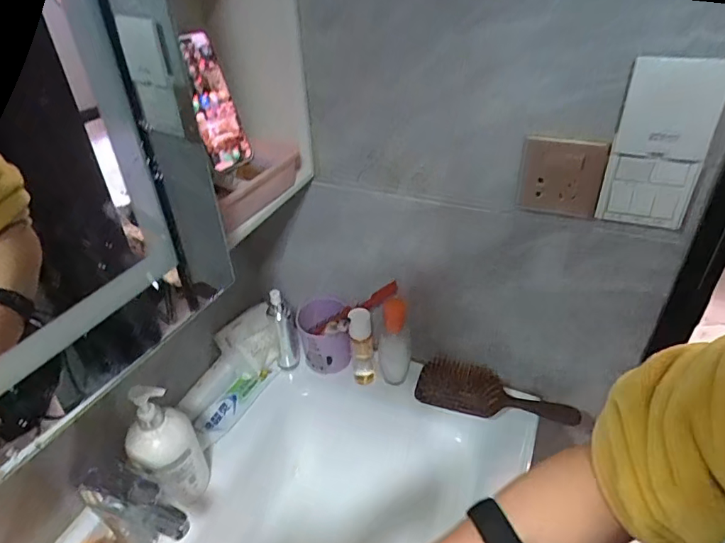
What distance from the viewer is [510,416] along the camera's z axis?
0.733 meters

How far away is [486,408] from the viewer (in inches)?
29.01

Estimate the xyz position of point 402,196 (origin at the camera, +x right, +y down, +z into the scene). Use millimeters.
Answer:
(54, -100, 666)

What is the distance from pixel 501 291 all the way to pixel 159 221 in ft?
1.608

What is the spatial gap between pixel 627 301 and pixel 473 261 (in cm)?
20.1

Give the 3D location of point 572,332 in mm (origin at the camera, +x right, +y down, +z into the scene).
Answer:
(297, 86, 702)

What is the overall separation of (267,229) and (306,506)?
43.4 cm

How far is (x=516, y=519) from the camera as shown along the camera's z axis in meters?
0.362

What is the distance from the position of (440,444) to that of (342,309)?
25.0 centimetres

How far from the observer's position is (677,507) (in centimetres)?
27.6

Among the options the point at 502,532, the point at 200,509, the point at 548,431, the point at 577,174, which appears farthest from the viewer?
the point at 548,431

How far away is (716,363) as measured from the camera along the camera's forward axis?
27.9 centimetres

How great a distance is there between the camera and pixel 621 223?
1.854ft

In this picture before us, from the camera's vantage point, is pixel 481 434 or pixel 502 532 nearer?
pixel 502 532

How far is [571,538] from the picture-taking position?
1.159 ft

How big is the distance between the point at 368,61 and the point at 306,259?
352 millimetres

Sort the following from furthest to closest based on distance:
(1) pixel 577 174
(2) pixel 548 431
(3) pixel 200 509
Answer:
1. (2) pixel 548 431
2. (3) pixel 200 509
3. (1) pixel 577 174

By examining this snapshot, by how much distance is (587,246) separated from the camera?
1.973 ft

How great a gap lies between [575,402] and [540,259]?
268 mm

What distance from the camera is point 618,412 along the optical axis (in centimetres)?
33.1

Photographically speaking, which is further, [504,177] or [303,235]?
[303,235]

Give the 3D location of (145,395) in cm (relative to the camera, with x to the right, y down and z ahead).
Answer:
(-24.3, 13.9, 55.8)

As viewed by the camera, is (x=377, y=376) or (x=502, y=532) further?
(x=377, y=376)
